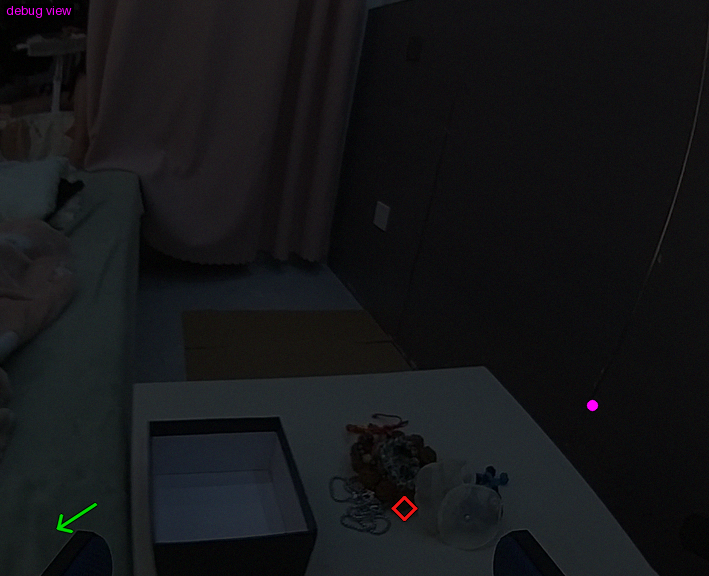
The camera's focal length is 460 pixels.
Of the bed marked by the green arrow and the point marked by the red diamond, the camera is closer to the bed marked by the green arrow.
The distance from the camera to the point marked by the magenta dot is 76.9 cm.
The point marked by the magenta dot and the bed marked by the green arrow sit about 84.4 cm from each other.
